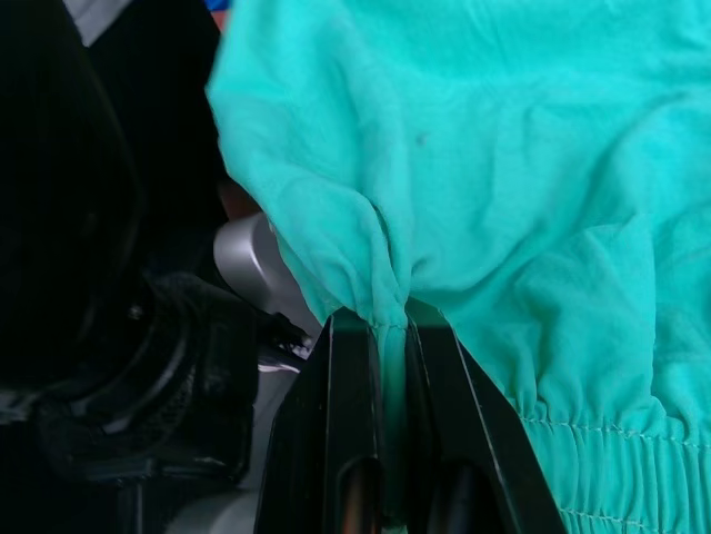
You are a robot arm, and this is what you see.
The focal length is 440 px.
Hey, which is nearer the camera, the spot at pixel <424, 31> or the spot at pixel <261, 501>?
the spot at pixel <261, 501>
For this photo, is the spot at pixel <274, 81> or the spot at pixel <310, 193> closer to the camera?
the spot at pixel <310, 193>
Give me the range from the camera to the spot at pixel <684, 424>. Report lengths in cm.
8.7 centimeters
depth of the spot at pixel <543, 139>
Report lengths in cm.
11.5 centimeters
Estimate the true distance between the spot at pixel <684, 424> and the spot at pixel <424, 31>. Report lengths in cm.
11.2 centimeters
